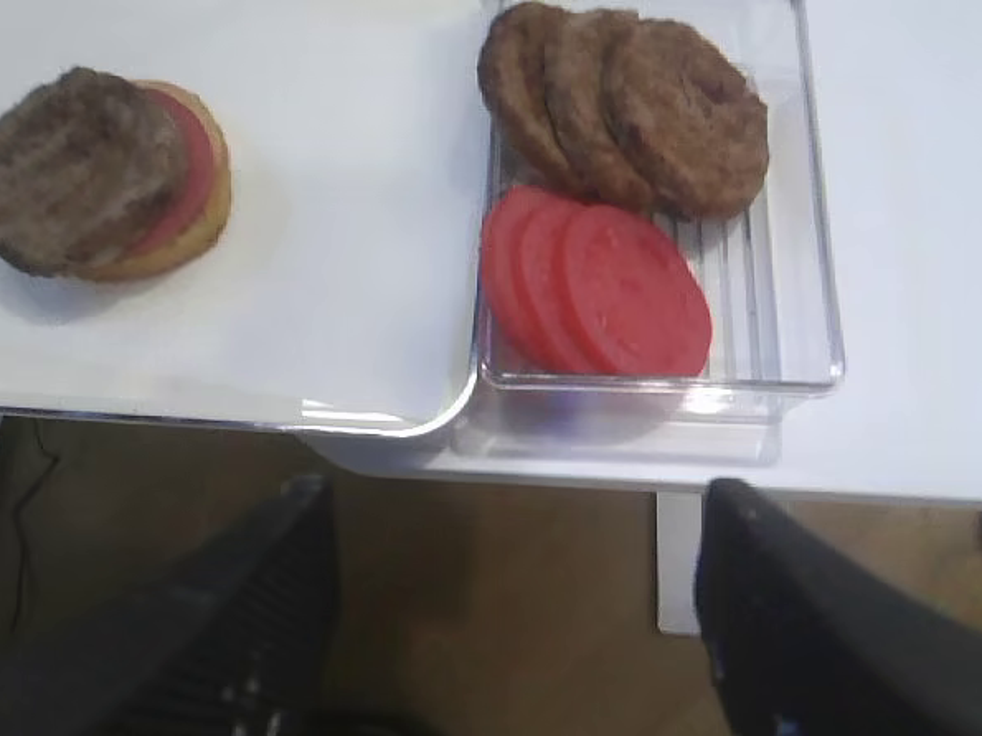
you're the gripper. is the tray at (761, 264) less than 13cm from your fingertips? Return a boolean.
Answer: false
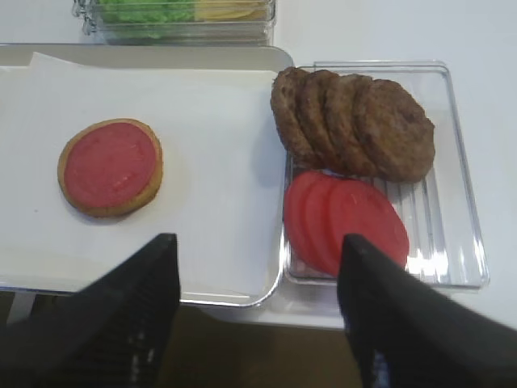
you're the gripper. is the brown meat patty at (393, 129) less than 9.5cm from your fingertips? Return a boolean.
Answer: false
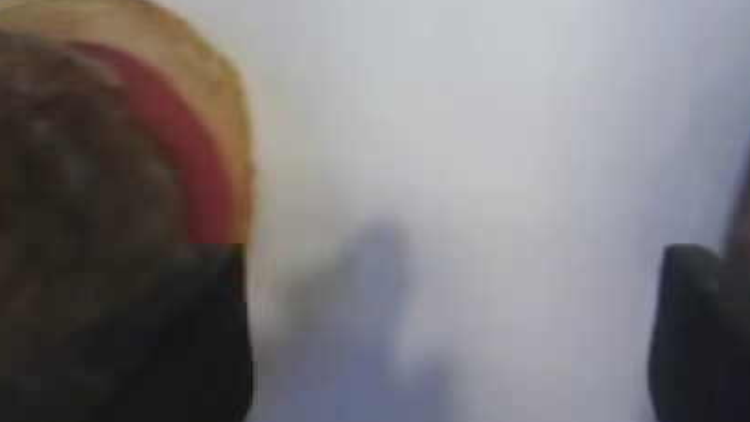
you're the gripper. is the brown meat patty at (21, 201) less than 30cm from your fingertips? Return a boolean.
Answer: true
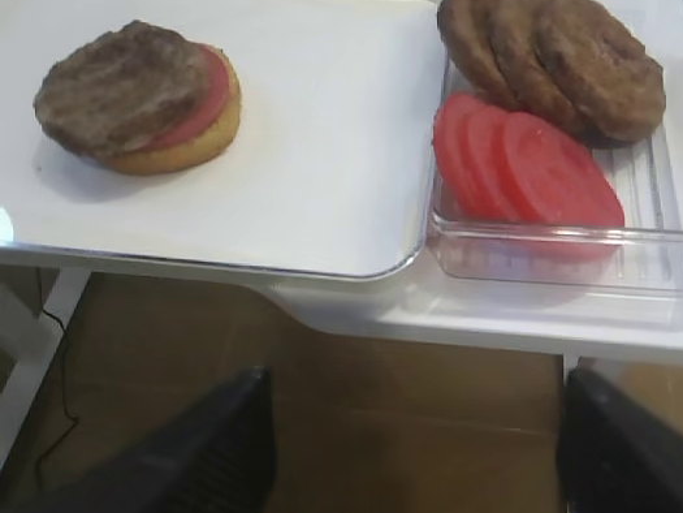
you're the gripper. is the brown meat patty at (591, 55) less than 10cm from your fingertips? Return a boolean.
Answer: false
